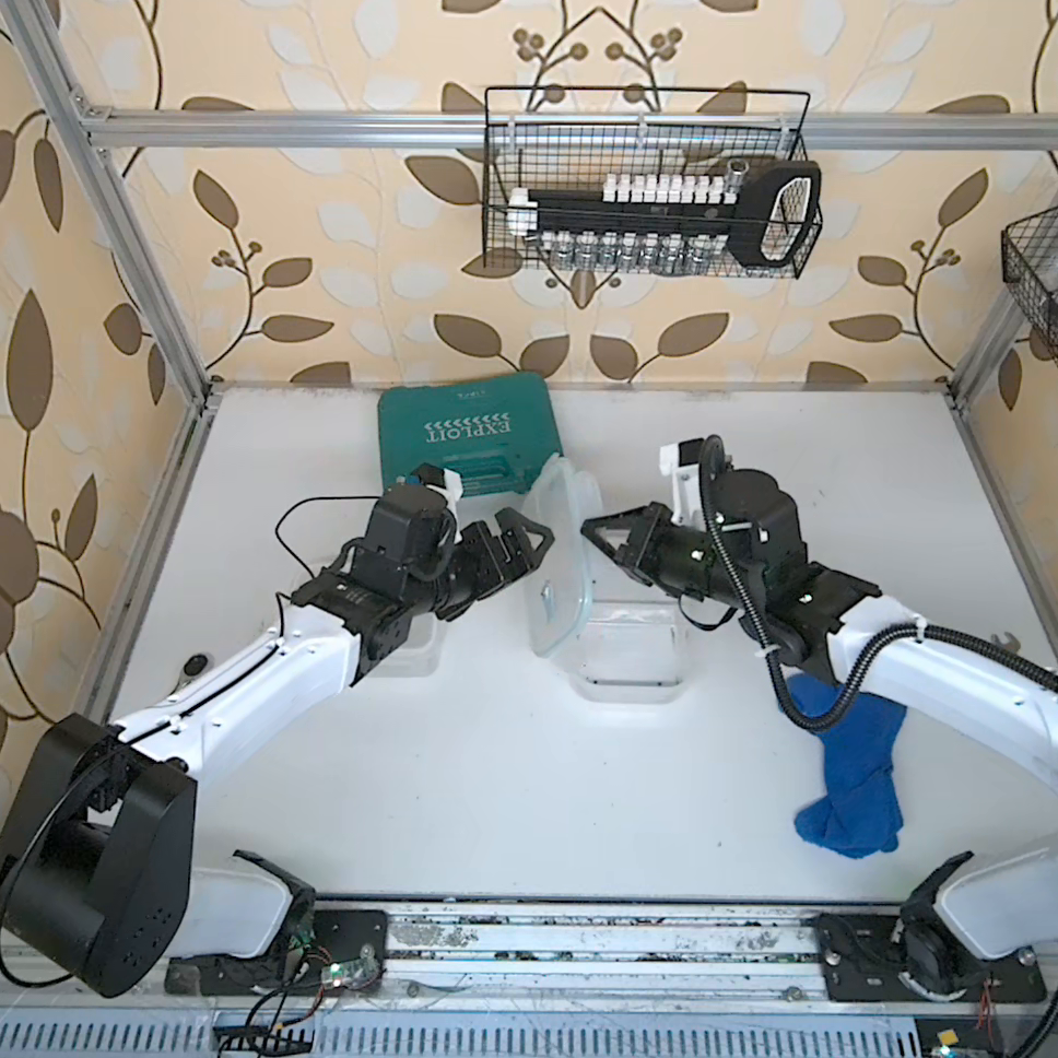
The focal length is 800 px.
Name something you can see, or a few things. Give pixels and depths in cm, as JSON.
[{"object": "black socket set holder", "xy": [638, 225], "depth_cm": 86.6}]
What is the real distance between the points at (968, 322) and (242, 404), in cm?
108.5
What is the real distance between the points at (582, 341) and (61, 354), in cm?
68.2
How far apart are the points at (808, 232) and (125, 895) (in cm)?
83.2
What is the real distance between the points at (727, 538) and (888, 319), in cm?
69.7
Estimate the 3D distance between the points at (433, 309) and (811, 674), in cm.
74.7
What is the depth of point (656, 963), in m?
0.76
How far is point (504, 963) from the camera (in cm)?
75.8
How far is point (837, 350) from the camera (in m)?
1.21
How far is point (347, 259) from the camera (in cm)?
109.6
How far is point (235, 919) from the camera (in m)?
0.58
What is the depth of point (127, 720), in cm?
46.8
